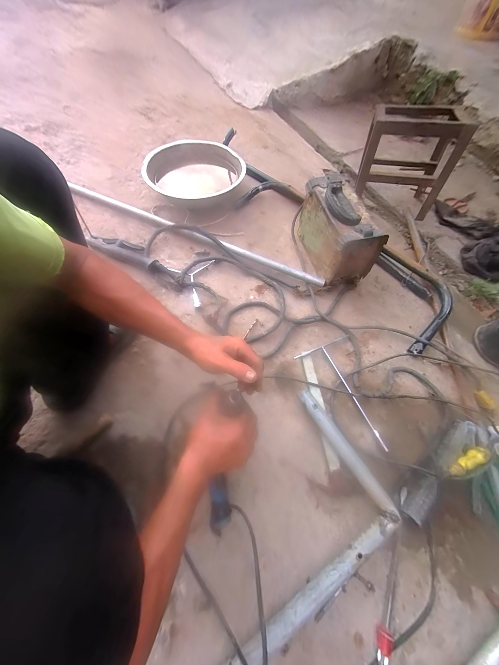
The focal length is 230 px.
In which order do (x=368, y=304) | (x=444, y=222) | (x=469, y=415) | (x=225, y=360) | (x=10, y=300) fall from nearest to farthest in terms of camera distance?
1. (x=225, y=360)
2. (x=10, y=300)
3. (x=469, y=415)
4. (x=368, y=304)
5. (x=444, y=222)

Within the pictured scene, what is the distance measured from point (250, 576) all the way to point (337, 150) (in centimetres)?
168.1

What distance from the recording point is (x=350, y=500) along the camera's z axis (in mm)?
492

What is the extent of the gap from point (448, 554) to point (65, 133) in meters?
2.12

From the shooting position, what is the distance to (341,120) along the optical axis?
134.3 centimetres

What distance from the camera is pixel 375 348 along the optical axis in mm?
669

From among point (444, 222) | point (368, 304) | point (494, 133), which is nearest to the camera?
point (368, 304)

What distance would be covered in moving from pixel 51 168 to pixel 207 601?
0.79 m

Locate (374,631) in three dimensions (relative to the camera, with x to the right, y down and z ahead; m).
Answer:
(0.225, 0.538, 0.414)

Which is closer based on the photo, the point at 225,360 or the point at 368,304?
the point at 225,360

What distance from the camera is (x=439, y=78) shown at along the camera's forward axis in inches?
47.48

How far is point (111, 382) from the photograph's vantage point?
1.934 ft

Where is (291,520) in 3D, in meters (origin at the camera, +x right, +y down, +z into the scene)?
(0.088, 0.392, 0.479)

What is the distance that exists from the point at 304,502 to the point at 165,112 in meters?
1.89

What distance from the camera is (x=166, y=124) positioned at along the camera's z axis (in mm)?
1254

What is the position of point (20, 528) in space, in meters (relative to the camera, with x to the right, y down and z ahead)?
(-0.265, 0.227, 0.267)

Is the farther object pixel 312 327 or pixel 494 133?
pixel 494 133

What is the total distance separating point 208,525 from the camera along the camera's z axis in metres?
0.47

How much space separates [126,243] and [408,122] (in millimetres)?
1014

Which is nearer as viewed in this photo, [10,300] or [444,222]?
[10,300]

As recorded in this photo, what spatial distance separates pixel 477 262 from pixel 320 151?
0.93 meters

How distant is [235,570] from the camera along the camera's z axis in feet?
1.43

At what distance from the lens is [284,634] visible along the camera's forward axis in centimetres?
36.8
